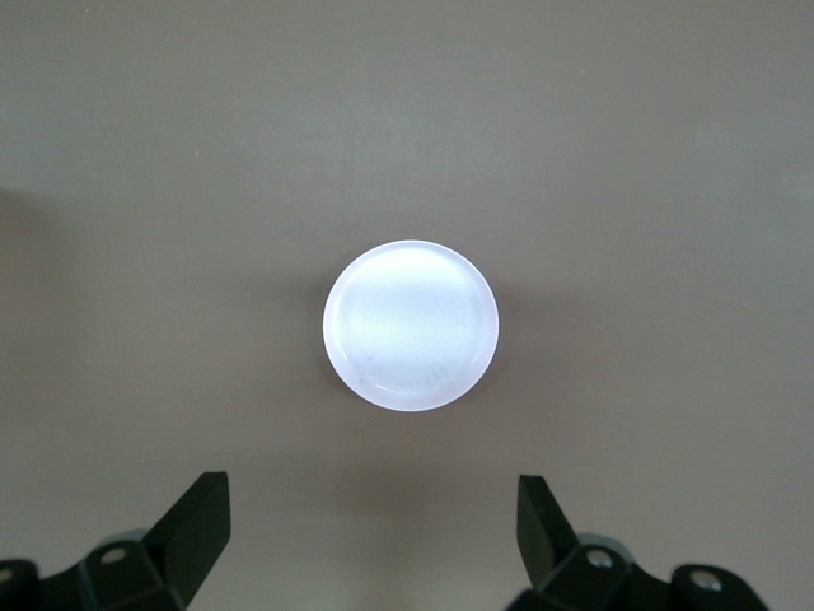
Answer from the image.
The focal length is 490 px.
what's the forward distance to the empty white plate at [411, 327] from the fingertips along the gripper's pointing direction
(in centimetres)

36.9

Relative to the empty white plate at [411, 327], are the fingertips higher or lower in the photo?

lower

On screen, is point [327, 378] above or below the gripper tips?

above

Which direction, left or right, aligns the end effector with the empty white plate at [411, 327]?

right

